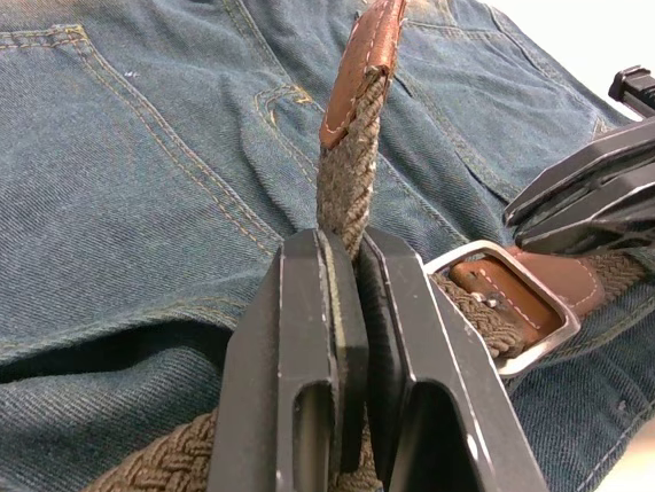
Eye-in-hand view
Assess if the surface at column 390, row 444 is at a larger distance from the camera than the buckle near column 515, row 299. No.
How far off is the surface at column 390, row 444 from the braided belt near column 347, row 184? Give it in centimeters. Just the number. 4.6
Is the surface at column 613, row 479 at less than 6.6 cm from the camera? No.
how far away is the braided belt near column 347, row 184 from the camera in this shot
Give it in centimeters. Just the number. 8.7
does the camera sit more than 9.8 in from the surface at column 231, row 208 No.
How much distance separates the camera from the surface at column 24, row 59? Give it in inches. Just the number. 7.7
